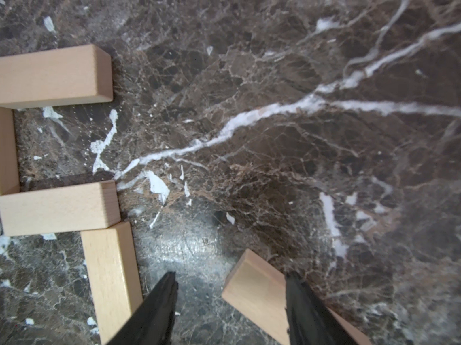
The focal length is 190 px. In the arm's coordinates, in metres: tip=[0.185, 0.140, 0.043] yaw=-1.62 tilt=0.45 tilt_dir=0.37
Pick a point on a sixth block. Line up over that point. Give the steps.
Sixth block: at (258, 287)
Spot straight below the gripper: (238, 258)
Gap right in the image ≈ 0.012 m
Gap up in the image ≈ -0.013 m
Image right, in the arm's axes = (cos(yaw), sin(yaw)) = (cos(-1.62), sin(-1.62)) = (-0.049, -0.999)
Image up, in the arm's axes = (-sin(yaw), cos(yaw)) = (0.999, -0.049)
Move = gap right · image right + gap up · image up = 0.012 · (-0.049, -0.999) + (-0.013) · (0.999, -0.049) = (-0.014, -0.011) m
Goal = tip + move = (0.185, 0.140) + (-0.014, -0.011) = (0.171, 0.129) m
Length of the move = √((-0.014)² + (-0.011)²) = 0.018 m
Lined up before moving (within 0.02 m)? 0.018 < 0.02, so yes
